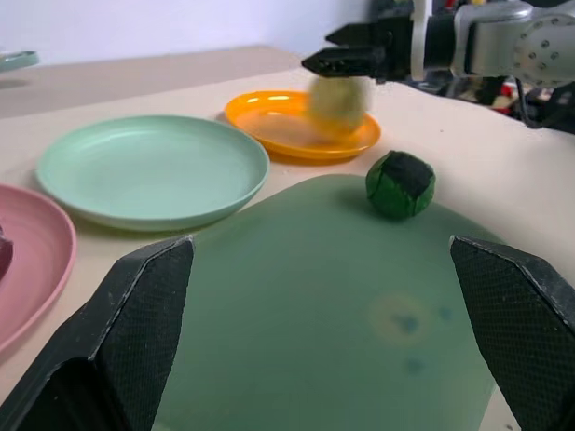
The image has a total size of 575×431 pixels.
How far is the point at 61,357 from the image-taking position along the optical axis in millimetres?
56

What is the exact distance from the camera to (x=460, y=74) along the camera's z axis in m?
0.339

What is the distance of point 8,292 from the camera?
0.692 feet

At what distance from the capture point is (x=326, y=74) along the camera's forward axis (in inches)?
14.95

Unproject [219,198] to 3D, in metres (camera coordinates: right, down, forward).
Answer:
(-0.060, -0.015, 0.323)

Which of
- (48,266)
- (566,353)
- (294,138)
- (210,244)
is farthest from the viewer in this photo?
(294,138)

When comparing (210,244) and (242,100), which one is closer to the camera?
(210,244)

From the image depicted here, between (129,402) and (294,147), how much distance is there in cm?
35.1

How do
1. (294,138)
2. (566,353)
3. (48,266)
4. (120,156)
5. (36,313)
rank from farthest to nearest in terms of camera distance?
(294,138)
(120,156)
(48,266)
(36,313)
(566,353)

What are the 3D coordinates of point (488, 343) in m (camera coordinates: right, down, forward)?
(0.046, 0.029, 0.083)

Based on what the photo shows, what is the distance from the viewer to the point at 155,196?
1.035ft

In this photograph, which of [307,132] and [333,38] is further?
[307,132]

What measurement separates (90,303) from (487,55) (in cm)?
36.0

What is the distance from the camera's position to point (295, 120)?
50.8cm

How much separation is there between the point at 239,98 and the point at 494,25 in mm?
310

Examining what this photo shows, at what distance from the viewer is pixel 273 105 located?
0.530m

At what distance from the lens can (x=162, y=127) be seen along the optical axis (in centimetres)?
41.1

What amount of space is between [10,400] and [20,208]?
26.7 cm

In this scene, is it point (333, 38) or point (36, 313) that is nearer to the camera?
point (36, 313)

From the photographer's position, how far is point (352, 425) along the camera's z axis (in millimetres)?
175

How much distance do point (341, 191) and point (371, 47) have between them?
5.50 inches

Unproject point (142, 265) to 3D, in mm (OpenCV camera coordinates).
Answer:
(-29, 10, 73)

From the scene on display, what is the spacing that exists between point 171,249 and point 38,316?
148 mm
